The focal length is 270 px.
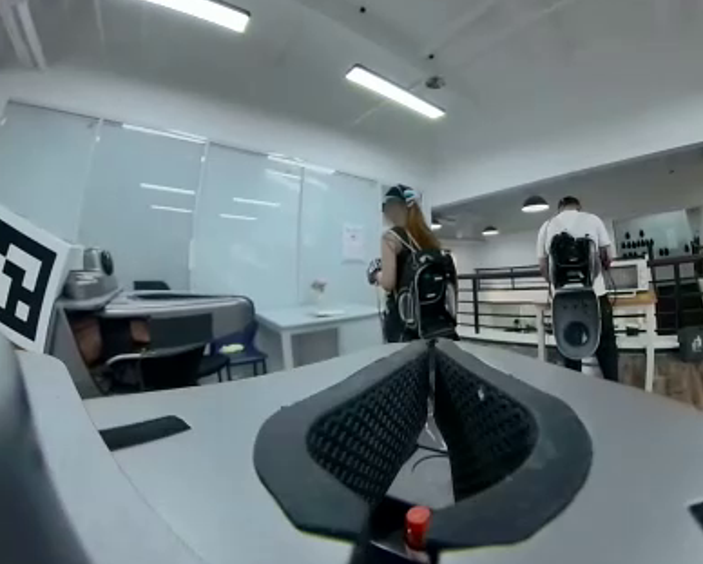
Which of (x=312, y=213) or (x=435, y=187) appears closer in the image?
(x=312, y=213)

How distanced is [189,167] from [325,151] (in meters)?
1.569

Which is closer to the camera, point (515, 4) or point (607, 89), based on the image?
point (515, 4)

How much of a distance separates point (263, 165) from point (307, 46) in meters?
1.453

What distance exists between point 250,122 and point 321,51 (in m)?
1.149

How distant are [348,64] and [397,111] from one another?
117.5 cm

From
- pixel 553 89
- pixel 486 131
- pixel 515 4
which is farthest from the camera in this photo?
pixel 486 131

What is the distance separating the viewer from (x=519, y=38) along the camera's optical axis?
1.884m

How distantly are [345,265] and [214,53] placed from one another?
2957 mm

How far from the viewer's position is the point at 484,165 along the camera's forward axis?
3272 millimetres

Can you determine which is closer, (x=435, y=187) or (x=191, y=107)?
(x=191, y=107)

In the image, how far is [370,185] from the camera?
3587mm

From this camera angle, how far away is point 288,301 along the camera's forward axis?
3101 millimetres

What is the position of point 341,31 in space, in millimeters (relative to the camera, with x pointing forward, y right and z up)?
(2185, -280, 2555)

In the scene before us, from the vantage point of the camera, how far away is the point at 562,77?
2066 millimetres

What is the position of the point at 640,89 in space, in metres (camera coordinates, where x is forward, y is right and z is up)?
(1.363, 3.000, 1.926)

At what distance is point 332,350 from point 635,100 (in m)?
4.533

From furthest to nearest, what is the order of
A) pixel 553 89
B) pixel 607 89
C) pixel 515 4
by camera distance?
pixel 553 89 → pixel 607 89 → pixel 515 4

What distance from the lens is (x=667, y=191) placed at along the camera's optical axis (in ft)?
9.587

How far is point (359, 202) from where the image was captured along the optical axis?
3.508 metres

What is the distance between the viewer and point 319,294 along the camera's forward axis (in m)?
3.125

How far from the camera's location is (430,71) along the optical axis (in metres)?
2.662

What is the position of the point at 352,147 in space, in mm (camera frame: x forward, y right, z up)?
(3434, -53, 1774)
